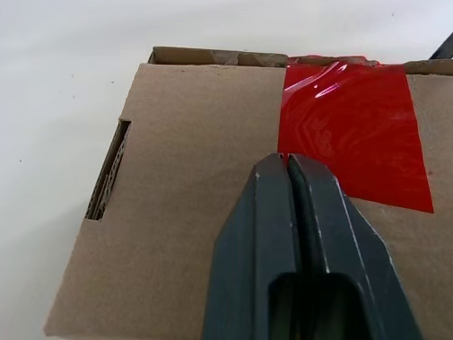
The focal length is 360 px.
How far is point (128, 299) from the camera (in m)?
0.08
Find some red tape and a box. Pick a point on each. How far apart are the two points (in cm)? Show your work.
Red tape: at (346, 114), depth ≈ 11.6 cm
Box: at (199, 120), depth ≈ 11.4 cm
Gap across the image ≈ 4.8 cm
Depth gap = 11.6 − 11.4 = 0.2 cm
Total distance = √(gap across the image² + depth gap²) = √(4.8² + 0.2²) = 4.8 cm
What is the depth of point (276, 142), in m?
0.11
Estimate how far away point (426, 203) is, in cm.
9.8
